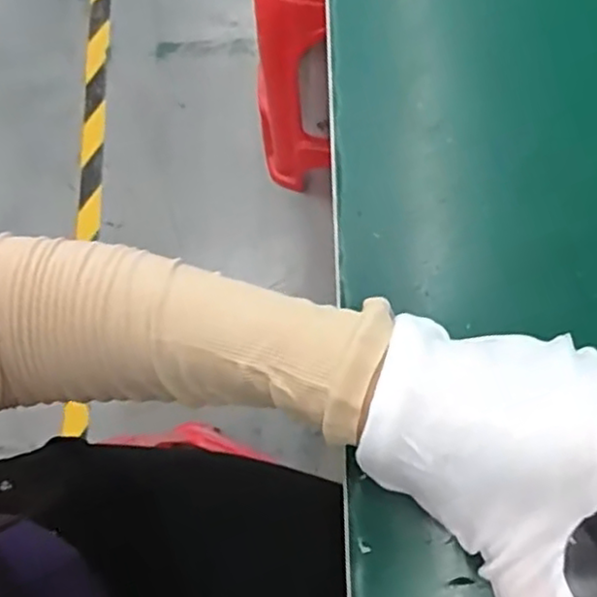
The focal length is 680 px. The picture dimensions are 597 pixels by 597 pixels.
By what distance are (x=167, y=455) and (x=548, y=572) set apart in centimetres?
40.1

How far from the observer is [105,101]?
1312mm

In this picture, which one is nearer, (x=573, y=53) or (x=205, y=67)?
(x=573, y=53)

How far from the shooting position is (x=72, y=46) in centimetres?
131.4

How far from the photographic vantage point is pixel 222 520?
51.8cm

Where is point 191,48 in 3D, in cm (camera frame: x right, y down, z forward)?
(-19.6, -46.9, 131.8)

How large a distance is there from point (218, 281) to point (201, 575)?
297 mm

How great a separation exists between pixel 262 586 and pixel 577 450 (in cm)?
35.2

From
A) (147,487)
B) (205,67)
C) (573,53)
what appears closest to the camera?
(573,53)

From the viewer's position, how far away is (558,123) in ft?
1.10

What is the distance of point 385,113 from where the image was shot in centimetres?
34.8

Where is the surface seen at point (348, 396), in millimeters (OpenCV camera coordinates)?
(18, 34, 231)

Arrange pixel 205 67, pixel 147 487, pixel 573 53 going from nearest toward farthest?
1. pixel 573 53
2. pixel 147 487
3. pixel 205 67

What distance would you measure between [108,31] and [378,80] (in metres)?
1.15

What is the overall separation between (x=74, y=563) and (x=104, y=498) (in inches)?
4.16

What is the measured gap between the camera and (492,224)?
1.069 feet

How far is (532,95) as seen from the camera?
1.124ft

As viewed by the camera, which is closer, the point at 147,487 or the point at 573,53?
the point at 573,53

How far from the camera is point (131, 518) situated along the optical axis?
515 mm

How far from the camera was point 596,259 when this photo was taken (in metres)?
0.31

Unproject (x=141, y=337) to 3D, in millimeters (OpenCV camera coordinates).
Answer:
(-62, 16, 280)

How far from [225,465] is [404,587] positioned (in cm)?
29.2
